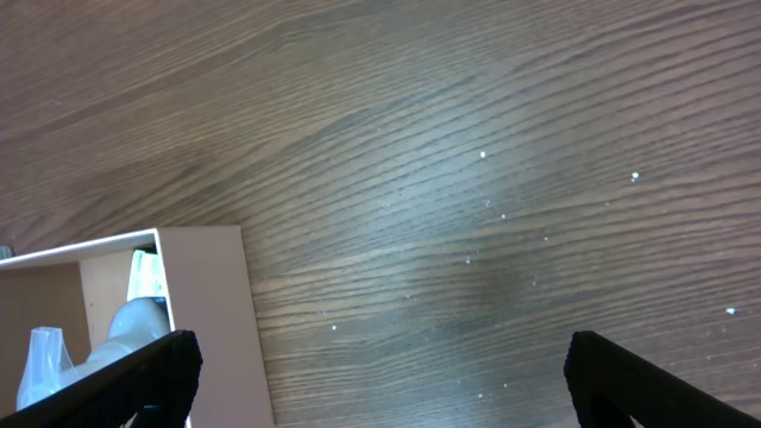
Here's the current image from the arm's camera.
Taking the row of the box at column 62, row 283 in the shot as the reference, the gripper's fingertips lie below it.
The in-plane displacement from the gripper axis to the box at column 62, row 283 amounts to 30.3 centimetres left and 14.3 centimetres down.
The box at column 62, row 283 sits 40.6 centimetres from the gripper's fingertips.
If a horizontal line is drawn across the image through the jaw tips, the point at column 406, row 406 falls below it.
